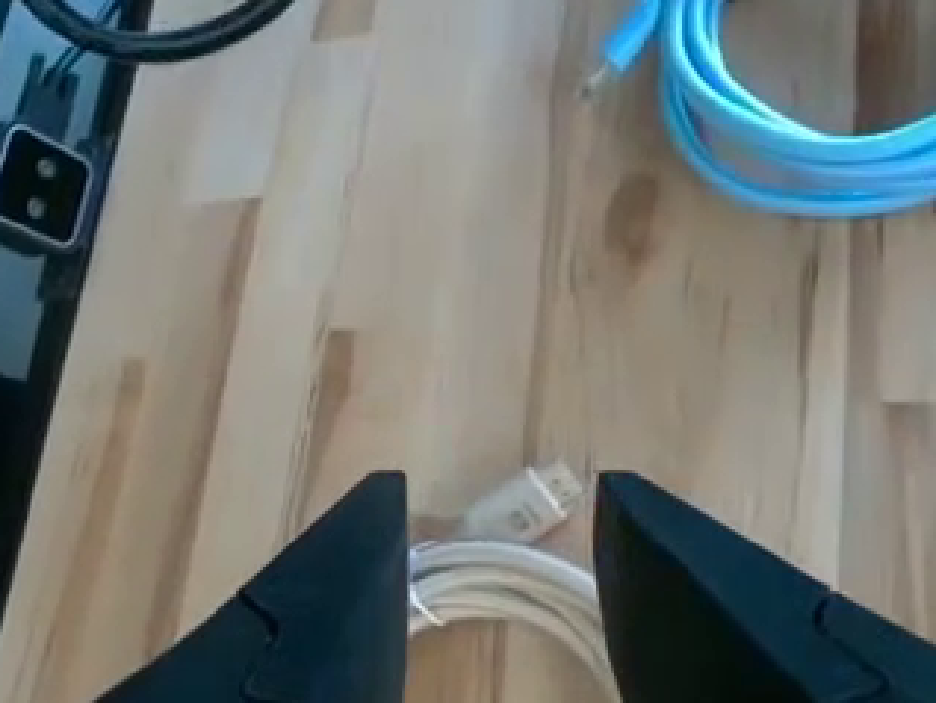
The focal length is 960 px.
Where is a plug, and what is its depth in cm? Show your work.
Pixel: (532, 503)
Opposite edges: (482, 539), (573, 474)
Apparent size = √((573 − 482)² + (539 − 474)²) = 112 px
Physical size ≈ 3.4 cm
Depth = focal length × physical size ÷ apparent size = 960 × 3.4 ÷ 112 = 29.1 cm
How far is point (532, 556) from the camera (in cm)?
27.0
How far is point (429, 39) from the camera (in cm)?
37.5
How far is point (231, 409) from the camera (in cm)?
36.8
